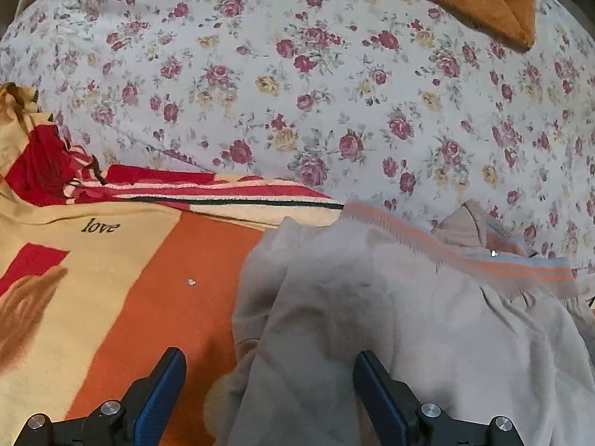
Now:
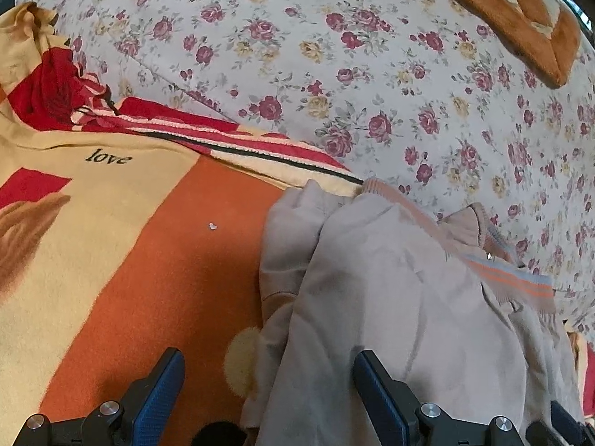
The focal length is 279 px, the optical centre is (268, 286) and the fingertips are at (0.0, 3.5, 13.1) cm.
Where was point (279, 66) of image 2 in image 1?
[240, 108]
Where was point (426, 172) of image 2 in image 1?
[410, 181]
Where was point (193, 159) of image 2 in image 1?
[176, 216]
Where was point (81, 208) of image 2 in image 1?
[79, 277]
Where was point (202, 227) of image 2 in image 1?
[183, 284]
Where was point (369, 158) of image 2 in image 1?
[347, 180]
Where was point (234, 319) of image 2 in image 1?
[211, 369]
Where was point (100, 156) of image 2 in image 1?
[93, 226]
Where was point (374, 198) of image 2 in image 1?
[347, 224]
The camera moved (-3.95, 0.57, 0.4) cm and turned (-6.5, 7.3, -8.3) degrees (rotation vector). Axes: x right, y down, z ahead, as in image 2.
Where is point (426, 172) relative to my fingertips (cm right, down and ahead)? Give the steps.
Same point in image 1: (410, 181)
Lens distortion: too large to triangulate
Depth by eye ≈ 24.4 cm
Right of the camera ≈ 16.9 cm
Down from the camera ≈ -12.1 cm
Offset = (right, down, depth) - fingertips = (16.9, -12.1, 24.4) - (0.0, 3.5, 13.1) = (16.9, -15.6, 11.3) cm
If I closed now, would that point be between the fingertips? no
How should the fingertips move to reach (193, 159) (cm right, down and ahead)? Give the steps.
Same point in image 1: (176, 216)
Lens distortion: large, but it mostly cancels out here
Corrected for the turn = (176, 216) rotated by (6.5, -7.3, 8.3) degrees = (145, 160)
Disparity in x = 145 - 193 = -48 px
Pixels from centre = 145 - 268 = -123 px
Depth = (focal length · move right - pixels from centre · move ahead) / disparity = (279 · (-3.95) - (-123) · 0.4) / (-48) = (-1102.05 - (-49.2)) / (-48) = -1052.85 / (-48) = 21.9 cm
Right of the camera ≈ -6.5 cm
Down from the camera ≈ -11.1 cm
Offset = (right, down, depth) - fingertips = (-6.5, -11.1, 21.9) - (0.0, 3.5, 13.1) = (-6.5, -14.6, 8.8) cm
If I closed now, would that point be between the fingertips? no
